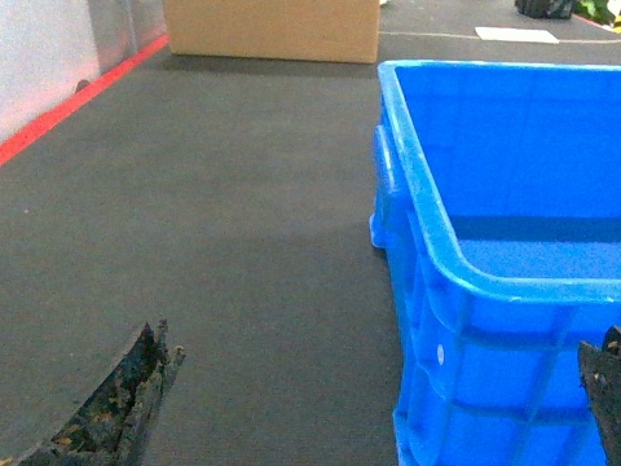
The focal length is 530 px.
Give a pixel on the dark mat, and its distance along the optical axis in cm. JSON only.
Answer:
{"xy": [210, 229], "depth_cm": 55.0}

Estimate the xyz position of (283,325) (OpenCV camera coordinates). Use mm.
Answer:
(-21, 74, 419)

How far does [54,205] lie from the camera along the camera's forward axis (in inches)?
23.67

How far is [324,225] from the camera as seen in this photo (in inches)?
21.80

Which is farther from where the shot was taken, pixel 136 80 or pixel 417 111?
pixel 136 80

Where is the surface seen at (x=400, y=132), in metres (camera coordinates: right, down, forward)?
(0.057, -0.063, 0.326)

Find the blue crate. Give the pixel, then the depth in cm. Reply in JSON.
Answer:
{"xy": [560, 294], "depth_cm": 19.5}

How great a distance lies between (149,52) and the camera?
1194mm

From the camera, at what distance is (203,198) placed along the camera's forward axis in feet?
2.001

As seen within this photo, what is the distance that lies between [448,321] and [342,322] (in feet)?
0.667

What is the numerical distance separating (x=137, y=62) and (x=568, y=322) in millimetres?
1096

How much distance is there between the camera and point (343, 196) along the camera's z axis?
0.611 meters

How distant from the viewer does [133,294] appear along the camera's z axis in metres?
0.458

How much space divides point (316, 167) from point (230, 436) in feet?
1.366

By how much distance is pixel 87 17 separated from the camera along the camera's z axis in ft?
3.220

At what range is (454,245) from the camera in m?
0.223

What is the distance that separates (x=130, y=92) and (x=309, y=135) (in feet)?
1.220

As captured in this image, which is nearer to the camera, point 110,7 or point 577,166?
point 577,166

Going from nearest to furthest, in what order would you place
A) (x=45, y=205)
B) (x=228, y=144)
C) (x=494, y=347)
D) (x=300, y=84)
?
(x=494, y=347) < (x=45, y=205) < (x=228, y=144) < (x=300, y=84)
